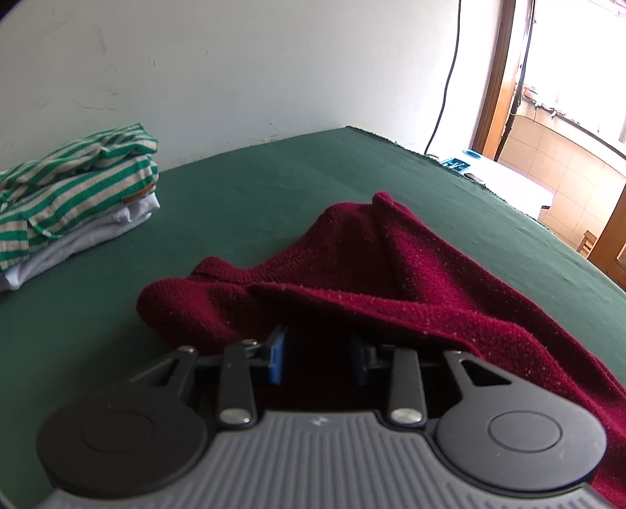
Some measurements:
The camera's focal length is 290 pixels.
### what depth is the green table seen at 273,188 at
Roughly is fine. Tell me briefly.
Roughly 36 centimetres from the viewpoint.

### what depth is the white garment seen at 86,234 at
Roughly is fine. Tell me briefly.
Roughly 22 centimetres from the viewpoint.

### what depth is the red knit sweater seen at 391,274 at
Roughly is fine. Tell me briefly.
Roughly 23 centimetres from the viewpoint.

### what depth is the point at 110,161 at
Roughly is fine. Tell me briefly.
Roughly 22 centimetres from the viewpoint.

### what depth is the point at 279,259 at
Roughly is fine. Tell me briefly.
Roughly 25 centimetres from the viewpoint.

